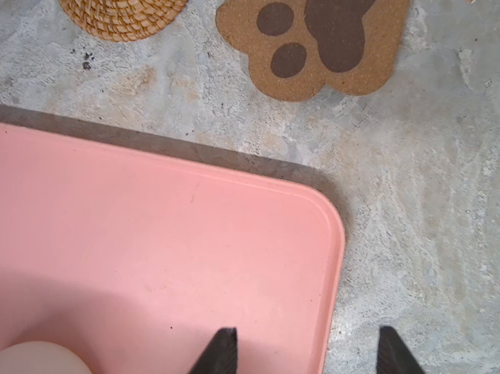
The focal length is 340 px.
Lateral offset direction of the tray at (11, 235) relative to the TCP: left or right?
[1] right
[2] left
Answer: 2
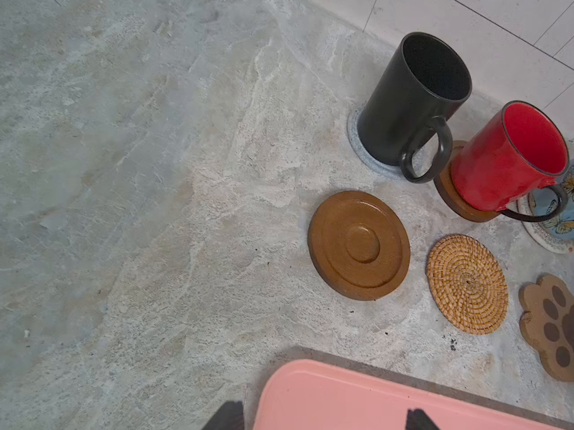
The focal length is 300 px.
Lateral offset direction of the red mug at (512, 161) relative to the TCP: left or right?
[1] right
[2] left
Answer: 1
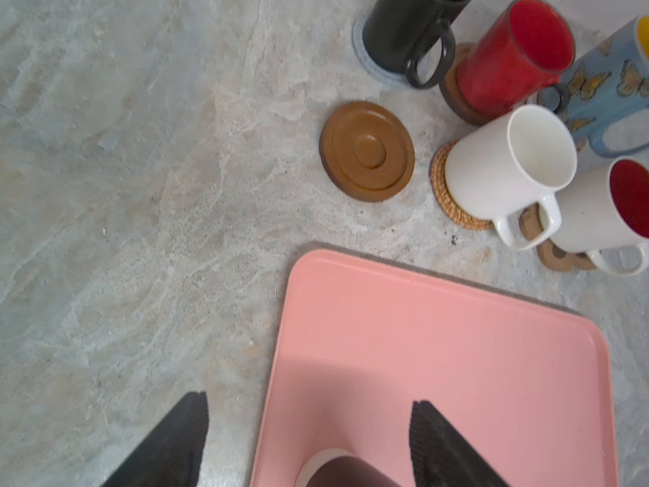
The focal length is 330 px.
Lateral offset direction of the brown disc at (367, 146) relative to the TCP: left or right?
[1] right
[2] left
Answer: 1
